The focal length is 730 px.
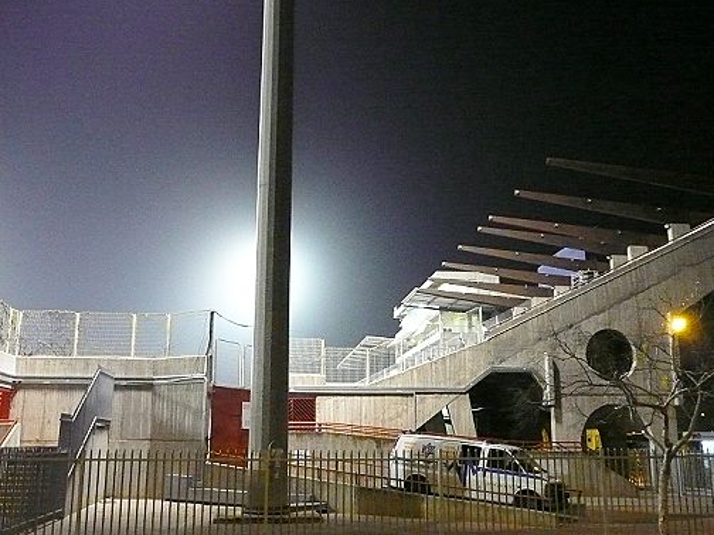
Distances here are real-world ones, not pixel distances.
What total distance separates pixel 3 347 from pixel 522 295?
113 feet

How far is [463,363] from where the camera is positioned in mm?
34700

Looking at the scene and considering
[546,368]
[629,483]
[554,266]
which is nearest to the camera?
[629,483]

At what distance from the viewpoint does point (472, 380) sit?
34.5m

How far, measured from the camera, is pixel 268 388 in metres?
19.3

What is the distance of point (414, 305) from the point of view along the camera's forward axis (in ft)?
197

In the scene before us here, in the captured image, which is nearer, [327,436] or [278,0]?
[278,0]

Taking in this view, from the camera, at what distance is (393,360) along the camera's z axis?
124 feet

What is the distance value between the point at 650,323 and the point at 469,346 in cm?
960

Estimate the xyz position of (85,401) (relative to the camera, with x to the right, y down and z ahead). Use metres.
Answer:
(-8.61, 4.25, 22.99)

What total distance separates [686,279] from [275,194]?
84.8ft

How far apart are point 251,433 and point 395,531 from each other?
474 centimetres

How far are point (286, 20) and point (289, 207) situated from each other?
18.5ft

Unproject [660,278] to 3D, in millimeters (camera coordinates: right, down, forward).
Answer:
(15639, 555, 37437)

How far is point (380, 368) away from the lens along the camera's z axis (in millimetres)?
37713

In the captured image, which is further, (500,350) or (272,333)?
(500,350)

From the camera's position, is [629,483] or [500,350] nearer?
[629,483]

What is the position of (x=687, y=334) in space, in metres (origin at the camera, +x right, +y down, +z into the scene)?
(18.33, 3.74, 40.23)

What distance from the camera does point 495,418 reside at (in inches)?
1686

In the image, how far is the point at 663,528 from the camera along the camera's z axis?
37.6 feet

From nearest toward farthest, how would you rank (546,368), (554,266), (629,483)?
(629,483) < (546,368) < (554,266)

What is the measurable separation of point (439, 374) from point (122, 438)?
14553mm

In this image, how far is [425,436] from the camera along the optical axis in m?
23.5
